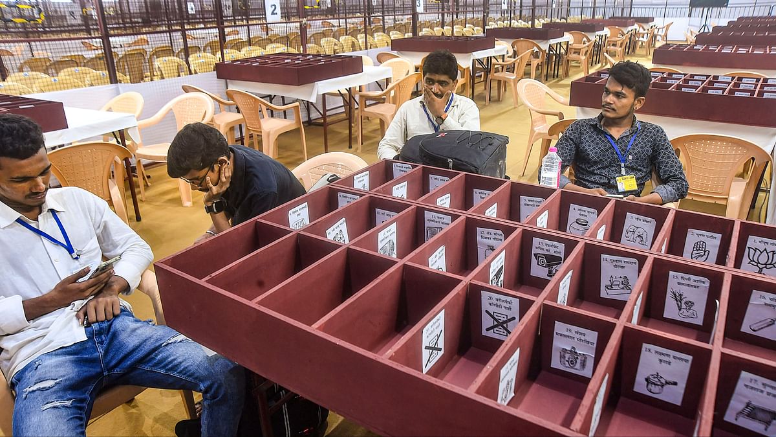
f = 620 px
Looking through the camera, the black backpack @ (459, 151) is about 2.17 m away.
